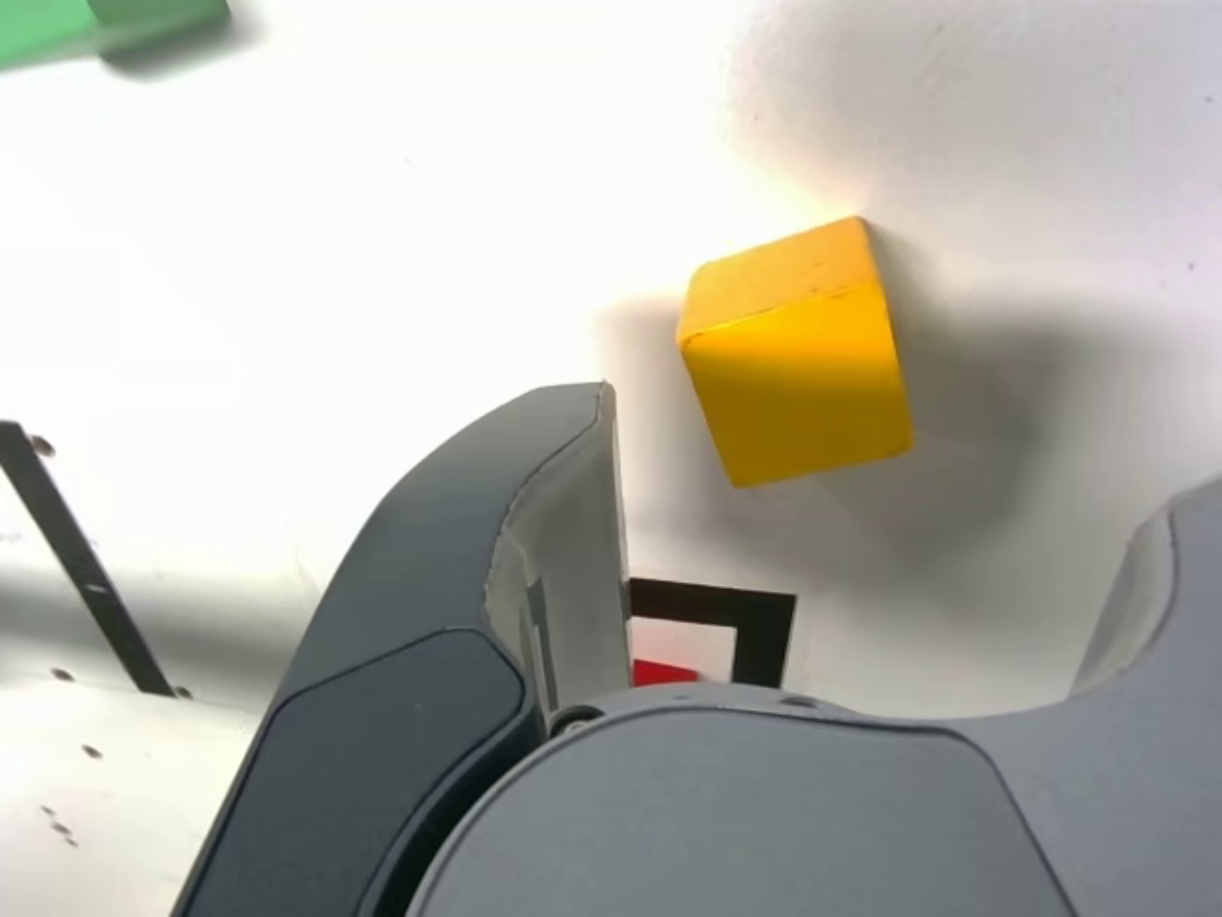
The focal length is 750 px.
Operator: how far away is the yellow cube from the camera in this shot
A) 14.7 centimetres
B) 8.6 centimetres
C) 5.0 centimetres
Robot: A
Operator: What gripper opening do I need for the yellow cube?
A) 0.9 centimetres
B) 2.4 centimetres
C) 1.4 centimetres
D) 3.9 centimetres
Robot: D
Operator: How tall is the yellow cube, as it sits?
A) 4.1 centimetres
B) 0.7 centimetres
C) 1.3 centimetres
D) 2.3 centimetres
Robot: A
